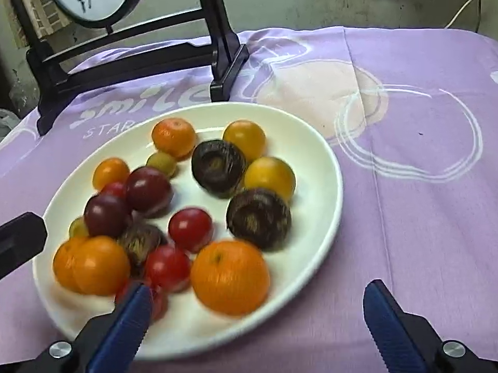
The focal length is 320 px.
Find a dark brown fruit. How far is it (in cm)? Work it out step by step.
Location: (258, 217)
Edge pixels: (229, 202), (288, 230)
Span in pixels = √((288 - 229)² + (230 - 202)²) = 65 px
Actual span ≈ 4.2 cm
Distance from the camera = focal length · actual span / span in pixels = 320 · 4.2 / 65 = 20.7 cm
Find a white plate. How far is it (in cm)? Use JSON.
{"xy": [189, 327], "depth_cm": 18.3}
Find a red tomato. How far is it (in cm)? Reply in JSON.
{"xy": [169, 264], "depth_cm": 18.9}
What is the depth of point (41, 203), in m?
0.312
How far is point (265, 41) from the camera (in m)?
0.472
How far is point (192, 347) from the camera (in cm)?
14.5
